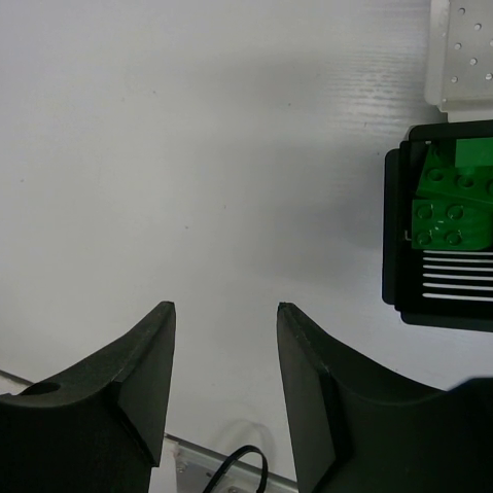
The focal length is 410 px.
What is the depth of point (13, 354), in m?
0.503
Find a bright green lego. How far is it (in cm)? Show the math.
Location: (446, 225)
Edge pixels: (452, 249), (453, 201)
Size in the image = sqrt((453 - 452)^2 + (249 - 201)^2) = 48 px
True size ≈ 2.9 cm
Depth = focal length * true size / size in the image = 410 * 2.9 / 48 = 24.8 cm
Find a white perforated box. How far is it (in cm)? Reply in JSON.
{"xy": [491, 46], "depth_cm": 21.8}
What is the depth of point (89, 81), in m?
0.332
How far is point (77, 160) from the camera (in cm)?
36.3
